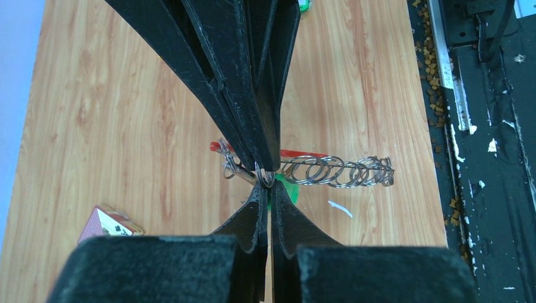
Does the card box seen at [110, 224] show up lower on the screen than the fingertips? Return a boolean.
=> True.
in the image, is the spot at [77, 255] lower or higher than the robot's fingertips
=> In the image, the spot at [77, 255] appears lower than the robot's fingertips.
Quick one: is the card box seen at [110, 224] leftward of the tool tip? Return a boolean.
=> True
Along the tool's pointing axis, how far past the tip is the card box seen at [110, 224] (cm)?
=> Along where the gripper points, the separation between its tips and the card box seen at [110, 224] is 9 cm.
